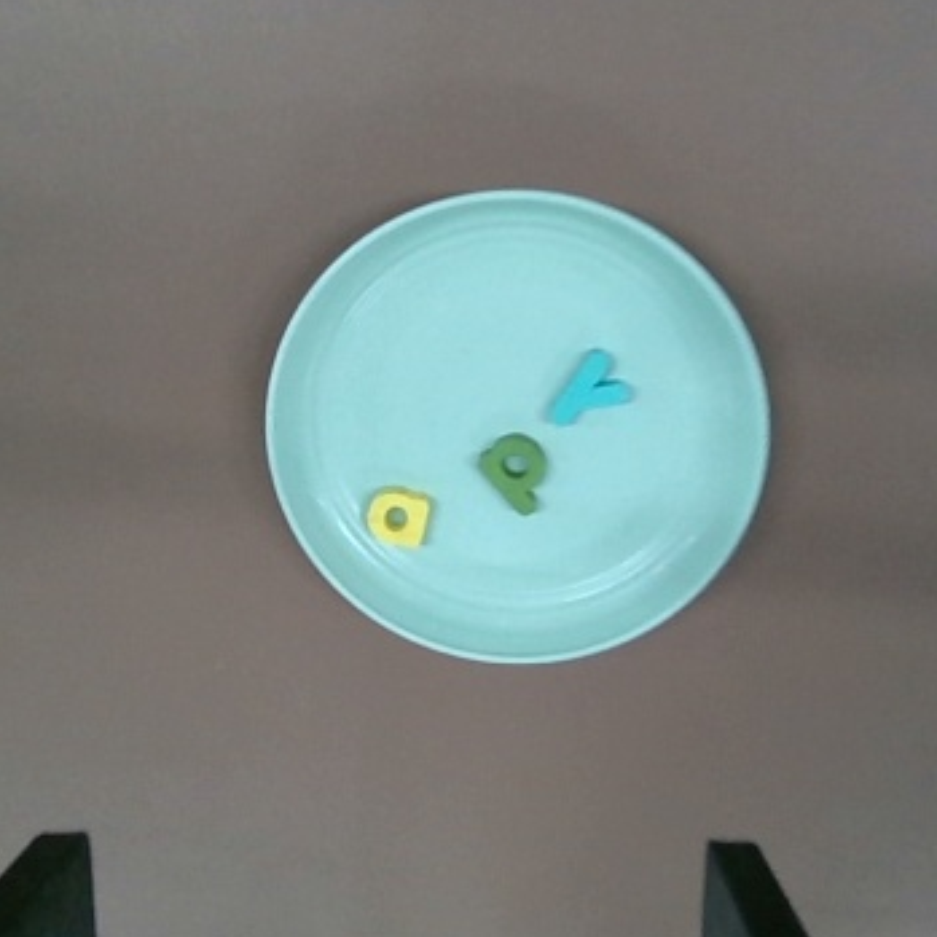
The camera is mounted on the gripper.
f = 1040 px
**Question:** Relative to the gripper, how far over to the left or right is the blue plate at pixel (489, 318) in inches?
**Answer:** right: 0.7in

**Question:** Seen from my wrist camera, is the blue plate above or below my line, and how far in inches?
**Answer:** up: 3.8in

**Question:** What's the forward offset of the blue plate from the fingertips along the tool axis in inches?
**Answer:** 10.4in

